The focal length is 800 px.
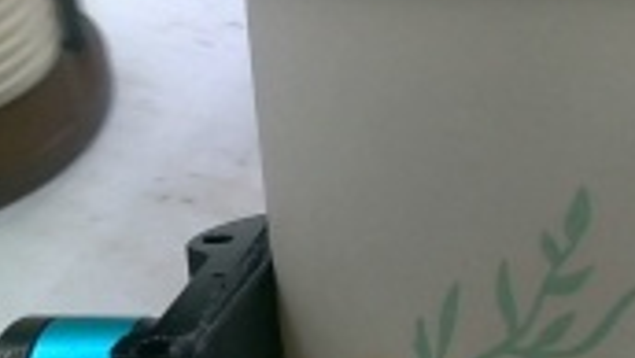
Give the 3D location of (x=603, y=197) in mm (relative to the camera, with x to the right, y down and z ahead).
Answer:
(21, 1, 56)

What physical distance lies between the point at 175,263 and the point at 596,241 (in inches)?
6.63

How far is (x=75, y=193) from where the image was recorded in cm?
23.3

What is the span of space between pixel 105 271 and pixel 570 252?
17.2cm

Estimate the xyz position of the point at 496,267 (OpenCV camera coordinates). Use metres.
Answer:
(0.014, 0.007, 0.060)

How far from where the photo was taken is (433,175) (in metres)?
0.060

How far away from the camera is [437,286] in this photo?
0.063m

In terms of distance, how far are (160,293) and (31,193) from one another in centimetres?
5.2

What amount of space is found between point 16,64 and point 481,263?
20.5 centimetres

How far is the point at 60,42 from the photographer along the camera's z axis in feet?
0.850

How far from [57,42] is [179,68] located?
0.124 feet

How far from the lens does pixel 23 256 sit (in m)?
0.217

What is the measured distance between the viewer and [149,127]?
0.255m

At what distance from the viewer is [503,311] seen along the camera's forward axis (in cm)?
6.0

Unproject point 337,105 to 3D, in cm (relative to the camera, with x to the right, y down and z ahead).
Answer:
(0.2, -0.6, 6.5)

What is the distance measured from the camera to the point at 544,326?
6.0cm

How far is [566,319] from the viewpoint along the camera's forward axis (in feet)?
0.194

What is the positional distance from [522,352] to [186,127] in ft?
0.667
